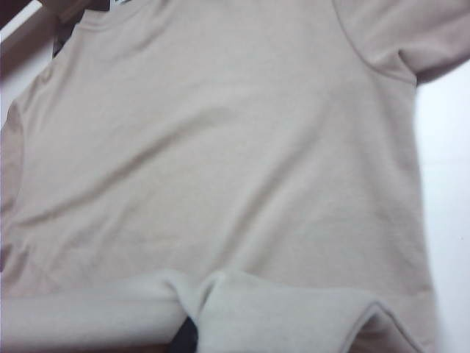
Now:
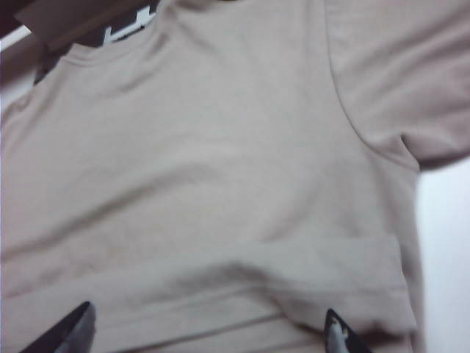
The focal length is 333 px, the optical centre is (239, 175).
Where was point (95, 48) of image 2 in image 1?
[106, 12]
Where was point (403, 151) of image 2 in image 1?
[401, 67]
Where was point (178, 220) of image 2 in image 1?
[203, 160]
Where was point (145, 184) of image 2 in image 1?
[169, 132]
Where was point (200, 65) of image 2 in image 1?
[206, 13]
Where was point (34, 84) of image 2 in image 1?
[54, 56]
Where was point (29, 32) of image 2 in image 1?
[40, 5]
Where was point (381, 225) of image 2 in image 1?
[383, 136]
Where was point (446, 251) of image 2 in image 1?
[442, 150]
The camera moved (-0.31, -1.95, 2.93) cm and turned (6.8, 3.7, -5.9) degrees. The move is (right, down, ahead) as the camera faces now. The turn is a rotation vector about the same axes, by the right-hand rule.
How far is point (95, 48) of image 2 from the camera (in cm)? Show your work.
In image 1: (106, 12)
Lens distortion: small
Corrected for the turn = (106, 12) rotated by (-6.8, -3.7, 5.9) degrees = (103, 42)
Disparity in x = 103 - 95 = 8 px, too small to triangulate
Depth ~ 44.1 cm
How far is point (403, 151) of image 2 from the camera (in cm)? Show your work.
In image 1: (401, 67)
Lens distortion: small
Corrected for the turn = (401, 67) rotated by (-6.8, -3.7, 5.9) degrees = (379, 127)
Disparity in x = 379 - 403 = -24 px
Pixels from centre = 379 - 239 = 140 px
Depth = (focal length * move right - pixels from centre * move ahead) / disparity = (333 * (-0.31) - 140 * 2.93) / (-24) = (-103.23 - 410.2) / (-24) = -513.43 / (-24) = 21.4 cm
